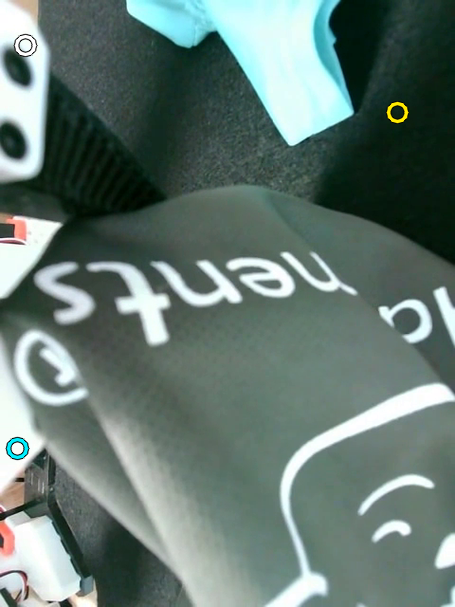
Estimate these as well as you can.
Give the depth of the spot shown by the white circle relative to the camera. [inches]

2.7 inches.

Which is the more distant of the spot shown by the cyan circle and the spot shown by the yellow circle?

The spot shown by the yellow circle.

